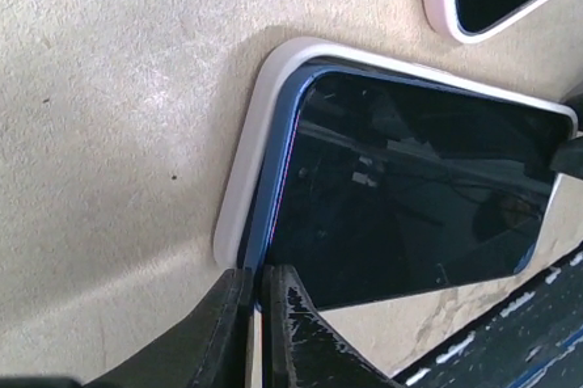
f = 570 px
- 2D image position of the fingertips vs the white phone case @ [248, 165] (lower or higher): lower
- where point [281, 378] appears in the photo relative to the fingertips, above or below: below
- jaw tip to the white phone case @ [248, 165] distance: 3.0 cm
